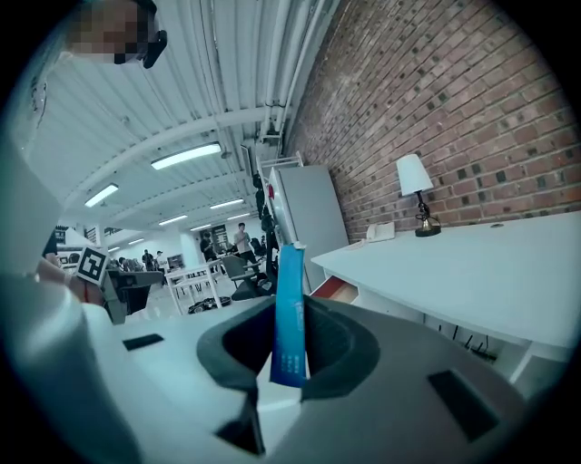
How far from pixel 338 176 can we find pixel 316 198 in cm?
33.6

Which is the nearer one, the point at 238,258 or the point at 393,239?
the point at 393,239

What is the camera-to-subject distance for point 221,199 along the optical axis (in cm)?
383.6

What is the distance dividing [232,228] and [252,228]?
602 mm

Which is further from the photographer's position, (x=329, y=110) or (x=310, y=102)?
(x=310, y=102)

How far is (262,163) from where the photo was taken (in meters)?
1.672

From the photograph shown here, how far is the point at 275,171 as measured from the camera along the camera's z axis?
44.53 inches

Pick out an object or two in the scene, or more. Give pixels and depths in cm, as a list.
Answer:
- packet (289, 312): 8.8 cm
- drawer (338, 291): 73.4 cm

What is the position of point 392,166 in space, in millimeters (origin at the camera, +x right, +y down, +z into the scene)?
(627, -389, 678)

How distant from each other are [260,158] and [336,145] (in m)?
1.897

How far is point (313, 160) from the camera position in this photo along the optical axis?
1583 mm

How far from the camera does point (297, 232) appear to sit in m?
1.130

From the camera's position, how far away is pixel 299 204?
1154 mm

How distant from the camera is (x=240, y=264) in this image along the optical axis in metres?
2.022

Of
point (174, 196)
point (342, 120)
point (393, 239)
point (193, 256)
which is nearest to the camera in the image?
point (393, 239)

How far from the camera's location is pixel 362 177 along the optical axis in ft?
3.099

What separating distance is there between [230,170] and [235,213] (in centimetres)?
130.6

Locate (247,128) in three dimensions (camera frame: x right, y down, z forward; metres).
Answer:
(-0.743, -1.780, 2.016)
